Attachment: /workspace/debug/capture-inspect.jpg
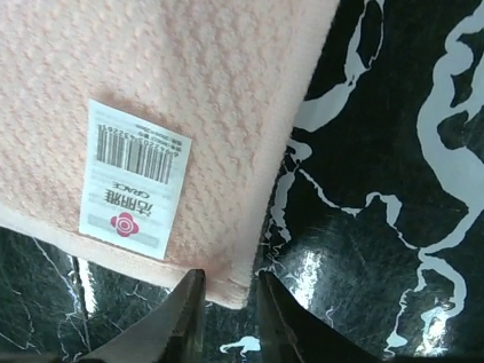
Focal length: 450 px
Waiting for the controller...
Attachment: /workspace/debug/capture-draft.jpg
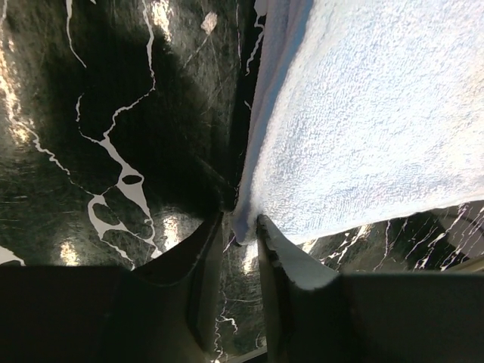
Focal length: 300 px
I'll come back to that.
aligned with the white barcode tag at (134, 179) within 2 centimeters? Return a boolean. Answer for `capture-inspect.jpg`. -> False
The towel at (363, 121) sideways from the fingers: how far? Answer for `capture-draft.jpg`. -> Around 5.9 centimeters right.
